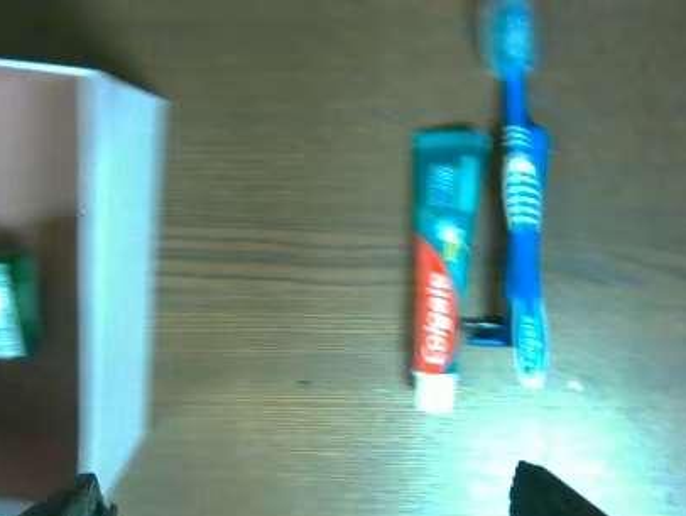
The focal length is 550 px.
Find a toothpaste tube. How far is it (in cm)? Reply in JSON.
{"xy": [450, 153], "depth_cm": 27.2}
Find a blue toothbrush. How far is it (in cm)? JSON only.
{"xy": [521, 168], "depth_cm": 26.1}
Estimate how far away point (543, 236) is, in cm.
28.8
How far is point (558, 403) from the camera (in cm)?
31.2
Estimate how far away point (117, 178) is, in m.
0.24
